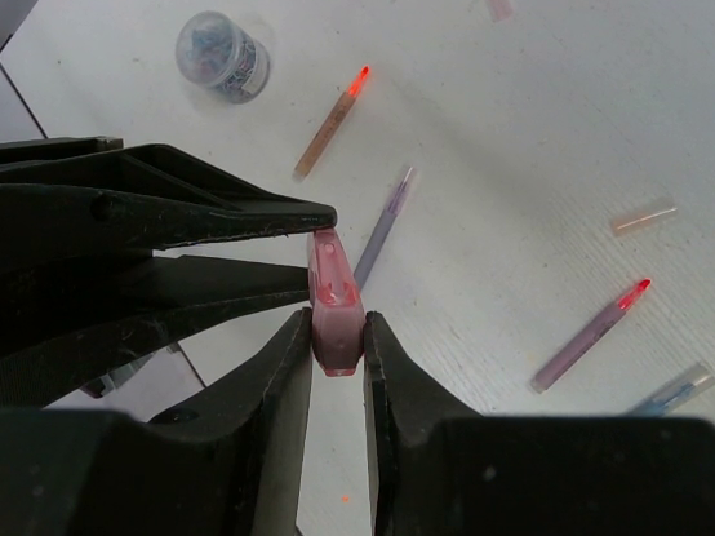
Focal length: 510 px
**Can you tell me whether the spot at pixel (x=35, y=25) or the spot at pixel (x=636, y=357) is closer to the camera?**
The spot at pixel (x=636, y=357).

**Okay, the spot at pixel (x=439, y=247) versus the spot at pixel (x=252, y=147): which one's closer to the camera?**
The spot at pixel (x=439, y=247).

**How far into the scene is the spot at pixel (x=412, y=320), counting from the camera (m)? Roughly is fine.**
0.40 metres.

